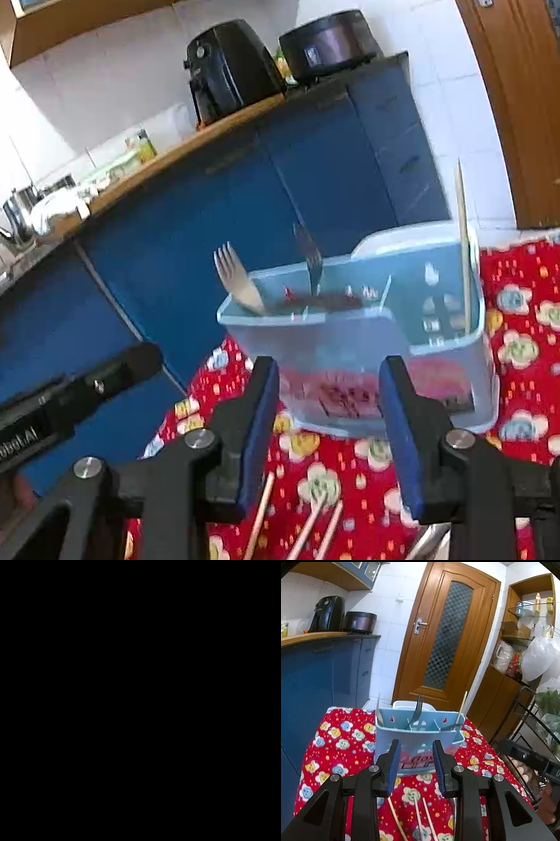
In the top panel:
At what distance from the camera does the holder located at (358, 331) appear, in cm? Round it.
23 cm
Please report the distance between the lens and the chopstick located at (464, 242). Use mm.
223 mm
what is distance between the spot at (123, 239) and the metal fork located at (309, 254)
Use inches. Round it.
19 in
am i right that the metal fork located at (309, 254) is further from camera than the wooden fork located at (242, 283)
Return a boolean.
false
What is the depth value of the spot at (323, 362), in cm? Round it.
26 cm
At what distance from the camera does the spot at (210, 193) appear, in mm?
760 mm
